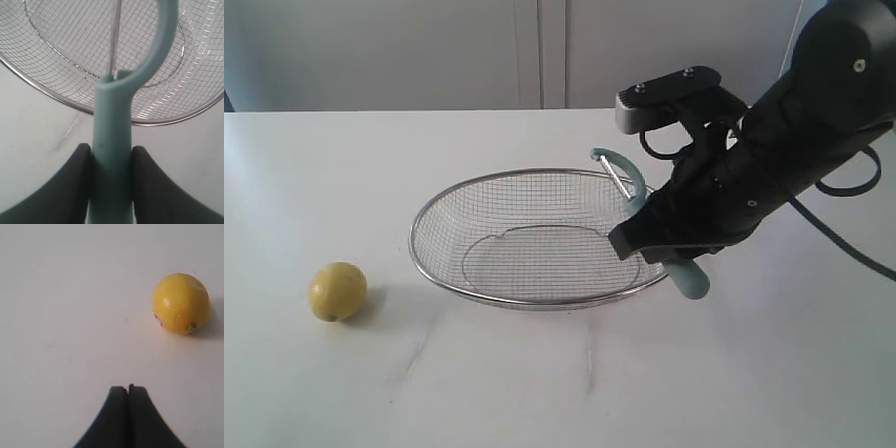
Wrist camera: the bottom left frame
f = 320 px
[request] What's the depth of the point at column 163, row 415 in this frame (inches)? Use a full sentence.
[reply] The point at column 163, row 415 has a depth from the camera of 10.0in.
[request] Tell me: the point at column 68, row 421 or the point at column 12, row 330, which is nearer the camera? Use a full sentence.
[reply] Looking at the point at column 68, row 421 and the point at column 12, row 330, the camera sits closer to the point at column 68, row 421.
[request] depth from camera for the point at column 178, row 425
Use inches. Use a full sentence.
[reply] The camera sees the point at column 178, row 425 at a depth of 9.7in.
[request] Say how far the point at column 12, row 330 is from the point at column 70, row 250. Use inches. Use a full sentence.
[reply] Taking depth into account, the point at column 12, row 330 and the point at column 70, row 250 are 7.0in apart.
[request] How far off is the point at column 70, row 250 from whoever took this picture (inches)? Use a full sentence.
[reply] The point at column 70, row 250 appears at a camera distance of 18.6in.
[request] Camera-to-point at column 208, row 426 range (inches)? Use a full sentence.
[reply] The distance between the lens and the point at column 208, row 426 is 9.6in.
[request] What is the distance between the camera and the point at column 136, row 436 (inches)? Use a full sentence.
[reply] From the lens, the point at column 136, row 436 is about 3.3in away.
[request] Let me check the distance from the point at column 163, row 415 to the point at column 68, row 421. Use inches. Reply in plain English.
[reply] Straight-line distance, the point at column 163, row 415 to the point at column 68, row 421: 3.0in.
